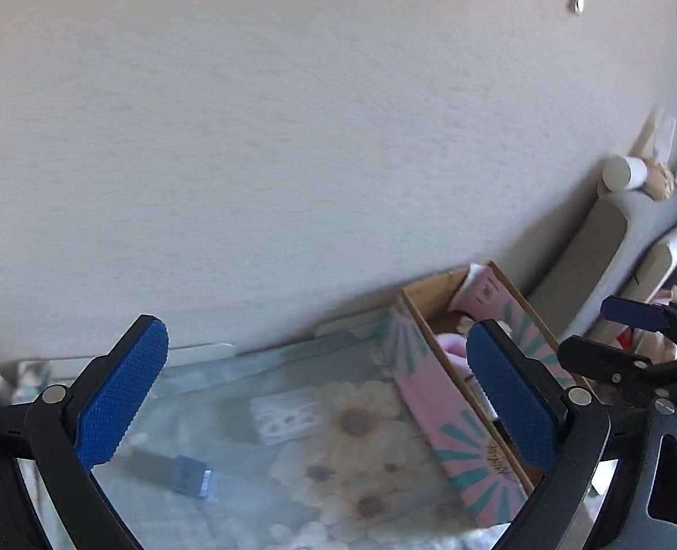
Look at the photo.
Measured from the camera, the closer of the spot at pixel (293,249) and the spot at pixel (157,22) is the spot at pixel (157,22).
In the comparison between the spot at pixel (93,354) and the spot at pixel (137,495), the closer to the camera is the spot at pixel (137,495).
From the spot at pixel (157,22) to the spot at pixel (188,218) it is 6.0 inches.
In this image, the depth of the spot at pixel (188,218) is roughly 10.2 inches.
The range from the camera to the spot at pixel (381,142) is 11.5 inches.
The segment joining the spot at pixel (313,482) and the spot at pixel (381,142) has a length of 13.3 inches.
